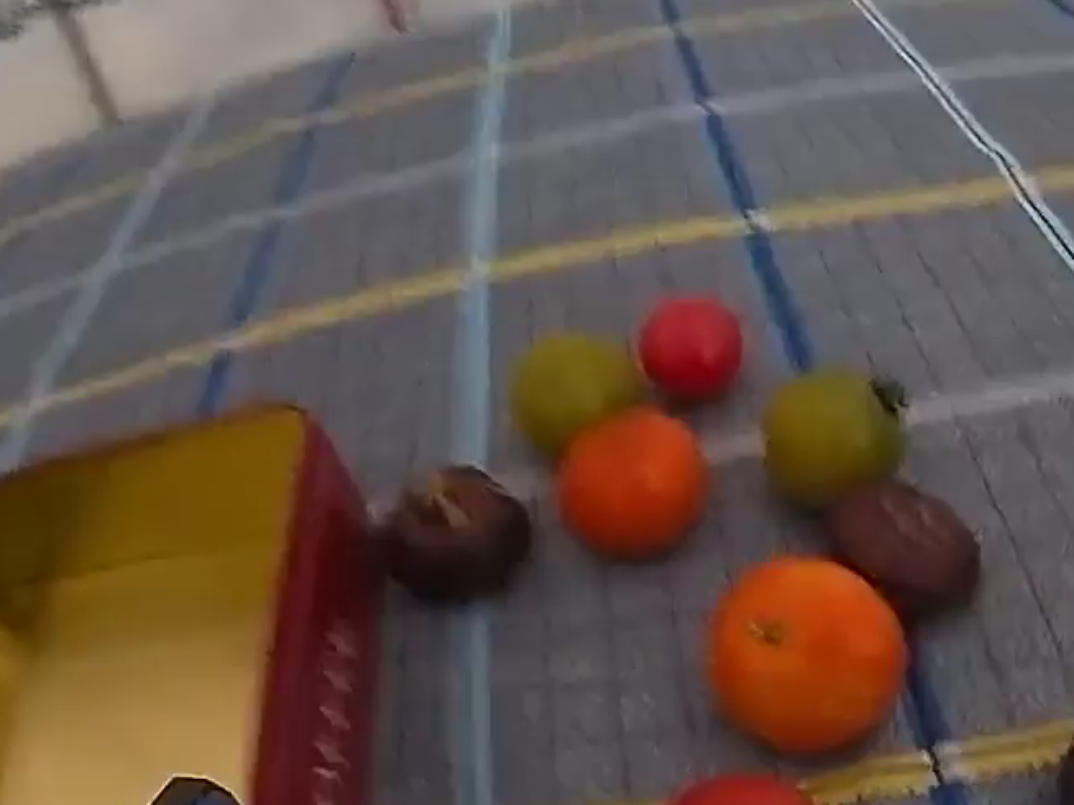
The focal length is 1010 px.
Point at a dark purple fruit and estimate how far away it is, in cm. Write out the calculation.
Position in the image: (460, 531)
Edge pixels: (410, 591), (499, 485)
Size in the image = sqrt((499 - 410)^2 + (591 - 485)^2) = 138 px
Physical size ≈ 3.6 cm
Depth = focal length * physical size / size in the image = 1010 * 3.6 / 138 = 26.3 cm
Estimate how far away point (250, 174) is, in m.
0.486
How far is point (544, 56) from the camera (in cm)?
51.8
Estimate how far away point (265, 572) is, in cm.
27.7
